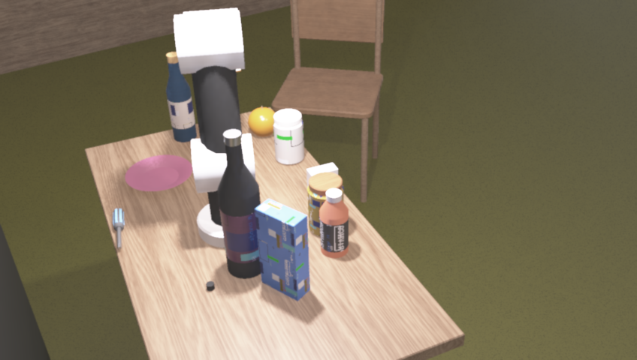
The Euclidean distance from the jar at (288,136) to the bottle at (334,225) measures 0.4 m.
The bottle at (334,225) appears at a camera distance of 1.3 m.
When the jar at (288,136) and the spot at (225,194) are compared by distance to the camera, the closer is the spot at (225,194).
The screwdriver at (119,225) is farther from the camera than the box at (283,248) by 0.2 m.
